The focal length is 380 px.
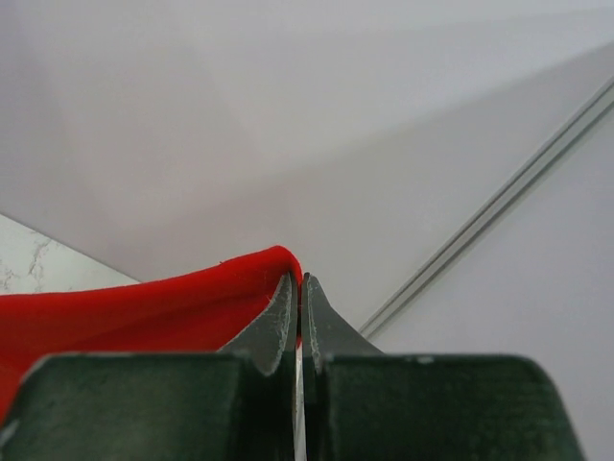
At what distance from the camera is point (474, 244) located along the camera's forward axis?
64.8cm

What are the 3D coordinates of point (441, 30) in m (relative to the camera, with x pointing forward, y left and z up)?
(0.515, -0.189, 0.279)

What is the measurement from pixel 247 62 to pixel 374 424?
612 millimetres

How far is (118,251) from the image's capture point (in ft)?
2.605

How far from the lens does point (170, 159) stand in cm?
67.1

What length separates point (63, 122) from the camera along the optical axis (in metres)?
0.654

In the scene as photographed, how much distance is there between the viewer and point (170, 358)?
0.034 metres

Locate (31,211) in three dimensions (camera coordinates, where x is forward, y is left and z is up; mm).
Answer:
(764, 565, 40)

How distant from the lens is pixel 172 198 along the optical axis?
71.3cm

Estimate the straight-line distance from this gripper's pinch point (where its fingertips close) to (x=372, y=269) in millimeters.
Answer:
620

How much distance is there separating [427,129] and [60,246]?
30.21 inches

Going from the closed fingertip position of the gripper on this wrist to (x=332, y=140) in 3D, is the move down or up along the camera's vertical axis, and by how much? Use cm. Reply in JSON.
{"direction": "up", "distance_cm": 17.1}

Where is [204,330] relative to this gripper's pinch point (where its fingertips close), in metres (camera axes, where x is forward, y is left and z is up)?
(0.011, 0.041, -0.022)

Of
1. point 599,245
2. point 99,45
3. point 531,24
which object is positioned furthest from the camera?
point 99,45

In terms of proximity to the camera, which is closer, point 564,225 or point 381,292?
point 564,225

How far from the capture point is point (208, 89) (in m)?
0.599

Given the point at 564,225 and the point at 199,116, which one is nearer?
the point at 564,225

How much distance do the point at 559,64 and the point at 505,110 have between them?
0.282 feet

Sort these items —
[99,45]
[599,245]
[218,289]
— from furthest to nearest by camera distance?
1. [99,45]
2. [599,245]
3. [218,289]

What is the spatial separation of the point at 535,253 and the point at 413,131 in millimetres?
255

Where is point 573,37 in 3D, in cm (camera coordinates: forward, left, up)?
(50.0, -36.1, 26.0)

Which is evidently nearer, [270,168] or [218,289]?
[218,289]

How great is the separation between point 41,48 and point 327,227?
21.88 inches

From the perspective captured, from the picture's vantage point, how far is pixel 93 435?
3.0 cm

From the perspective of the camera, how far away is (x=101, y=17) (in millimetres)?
559

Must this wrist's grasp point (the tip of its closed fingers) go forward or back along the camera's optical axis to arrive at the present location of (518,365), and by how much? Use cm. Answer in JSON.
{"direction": "back", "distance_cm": 11.5}

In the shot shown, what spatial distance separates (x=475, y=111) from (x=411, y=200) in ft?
0.572
